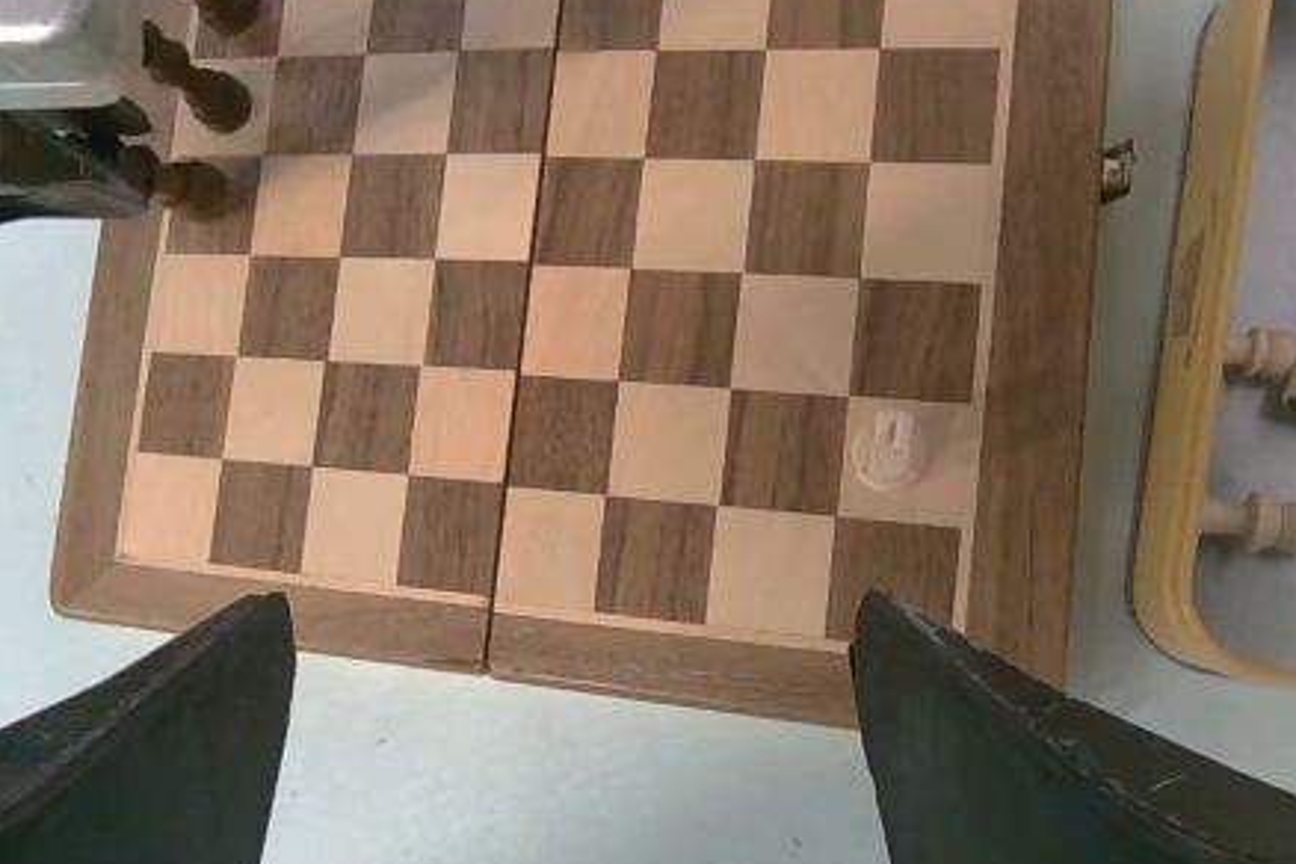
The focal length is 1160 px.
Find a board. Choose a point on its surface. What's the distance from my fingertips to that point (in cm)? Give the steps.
Where the fingertips would meet: pixel (568, 620), depth ~ 14.9 cm
Board: pixel (634, 158), depth ~ 31.1 cm
Ahead = object depth - fingertip depth = 31.1 - 14.9 = 16.2 cm
Right of the fingertips ~ 1.6 cm
Down from the fingertips ~ -10.6 cm
Distance = sqrt(ahead**2 + right**2 + down**2) = sqrt(16.2**2 + 1.6**2 + (-10.6)**2) = 19.4 cm
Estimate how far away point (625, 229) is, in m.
0.310
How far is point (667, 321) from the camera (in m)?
0.304
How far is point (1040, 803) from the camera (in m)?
0.090
